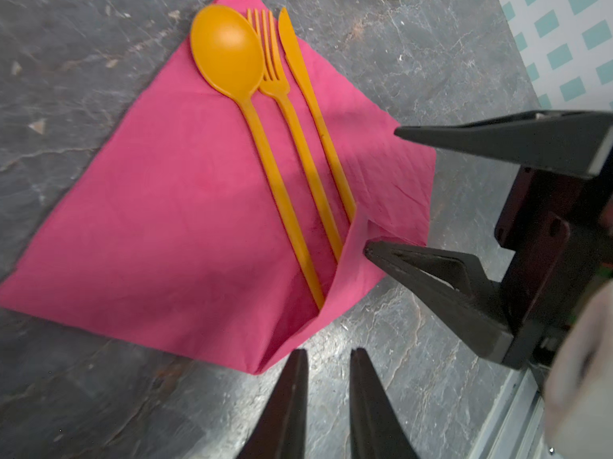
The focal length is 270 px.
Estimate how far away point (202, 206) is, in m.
0.14
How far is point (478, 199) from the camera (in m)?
0.29
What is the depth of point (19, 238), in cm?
10.1
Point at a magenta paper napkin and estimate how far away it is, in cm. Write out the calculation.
Position in the image: (170, 212)
Opposite edges: (109, 140), (333, 318)
Span in the image = sqrt((333 - 109)**2 + (318 - 140)**2) = 286 px
Actual span ~ 14.1 cm
Distance = focal length * actual span / span in the image = 270 * 14.1 / 286 = 13.3 cm
